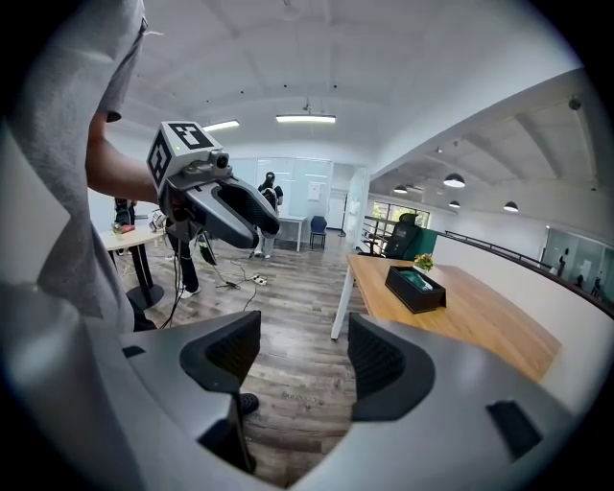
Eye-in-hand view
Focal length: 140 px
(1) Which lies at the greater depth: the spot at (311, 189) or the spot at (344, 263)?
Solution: spot at (311, 189)
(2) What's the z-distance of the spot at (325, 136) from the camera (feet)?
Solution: 11.5
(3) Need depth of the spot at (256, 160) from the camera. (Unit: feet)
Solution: 12.8
